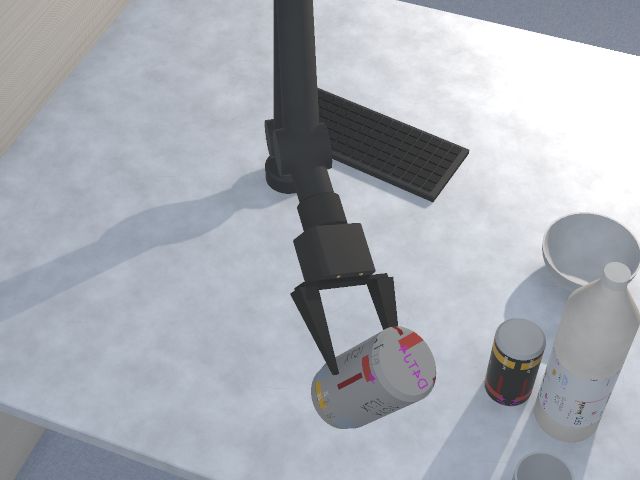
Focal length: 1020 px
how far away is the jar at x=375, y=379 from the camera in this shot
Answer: I'd say 112 centimeters.
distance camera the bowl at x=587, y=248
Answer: It's about 157 centimeters away.
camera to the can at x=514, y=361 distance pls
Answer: Maybe 131 centimeters.
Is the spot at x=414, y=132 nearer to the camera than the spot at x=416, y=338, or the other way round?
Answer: It's the spot at x=416, y=338.
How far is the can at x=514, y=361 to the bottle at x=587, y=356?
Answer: Roughly 12 centimeters.
